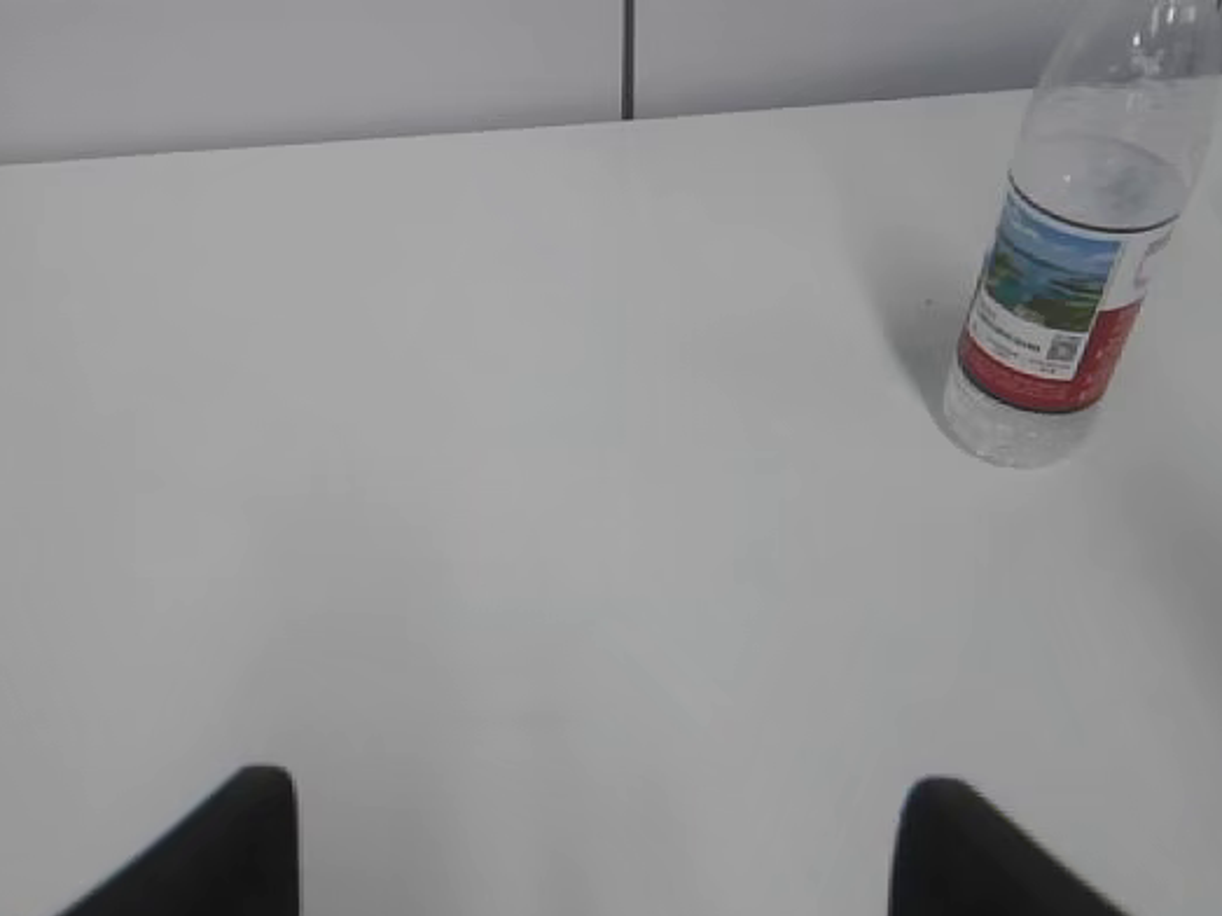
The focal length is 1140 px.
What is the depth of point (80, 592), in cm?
47.1
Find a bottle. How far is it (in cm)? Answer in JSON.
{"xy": [1115, 129], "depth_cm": 39.5}
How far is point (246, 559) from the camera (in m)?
0.48
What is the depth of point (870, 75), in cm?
74.1
